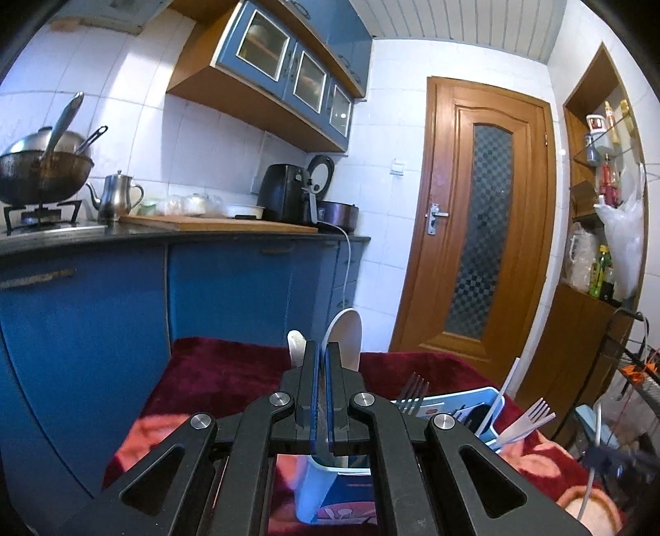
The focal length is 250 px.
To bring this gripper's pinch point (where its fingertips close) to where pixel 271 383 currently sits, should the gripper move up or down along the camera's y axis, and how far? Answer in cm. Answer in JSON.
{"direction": "down", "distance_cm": 11.5}

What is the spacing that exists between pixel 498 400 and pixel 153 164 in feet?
3.73

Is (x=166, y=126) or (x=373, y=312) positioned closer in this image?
(x=166, y=126)

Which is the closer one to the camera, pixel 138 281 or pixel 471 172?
pixel 138 281

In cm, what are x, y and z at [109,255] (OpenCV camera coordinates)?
(-36.7, -4.6, 32.0)

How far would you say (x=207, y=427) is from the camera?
6.2cm

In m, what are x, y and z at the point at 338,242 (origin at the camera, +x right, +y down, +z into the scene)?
(0.068, -0.186, 1.181)

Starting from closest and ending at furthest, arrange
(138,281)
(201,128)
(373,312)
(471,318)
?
1. (138,281)
2. (201,128)
3. (471,318)
4. (373,312)

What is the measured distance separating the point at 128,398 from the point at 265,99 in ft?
3.54

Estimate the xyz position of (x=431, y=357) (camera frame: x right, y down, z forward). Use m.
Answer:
(0.230, 0.161, 0.495)

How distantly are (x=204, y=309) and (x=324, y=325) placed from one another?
78.5cm

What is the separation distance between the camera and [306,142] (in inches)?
53.55

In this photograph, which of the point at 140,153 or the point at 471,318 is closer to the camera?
the point at 140,153

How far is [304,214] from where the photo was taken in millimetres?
1149

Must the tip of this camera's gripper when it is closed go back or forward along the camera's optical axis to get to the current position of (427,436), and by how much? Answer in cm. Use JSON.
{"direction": "back", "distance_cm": 6.9}

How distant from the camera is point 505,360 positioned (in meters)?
1.22

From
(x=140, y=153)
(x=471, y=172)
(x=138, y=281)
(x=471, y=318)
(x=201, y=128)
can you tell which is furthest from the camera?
(x=471, y=318)

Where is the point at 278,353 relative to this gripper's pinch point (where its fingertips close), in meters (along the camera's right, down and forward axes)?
(-0.083, 0.093, 0.311)

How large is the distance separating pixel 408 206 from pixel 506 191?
61.6 cm

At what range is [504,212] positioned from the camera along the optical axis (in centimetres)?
114.0

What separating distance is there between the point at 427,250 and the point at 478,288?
1.245ft

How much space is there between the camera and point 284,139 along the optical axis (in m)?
1.33

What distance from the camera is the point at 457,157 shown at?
1196mm

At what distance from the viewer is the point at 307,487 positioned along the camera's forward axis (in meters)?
0.13

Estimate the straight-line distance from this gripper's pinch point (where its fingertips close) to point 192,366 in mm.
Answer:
308

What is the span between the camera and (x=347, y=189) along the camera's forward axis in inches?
60.67

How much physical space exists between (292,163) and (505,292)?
4.988ft
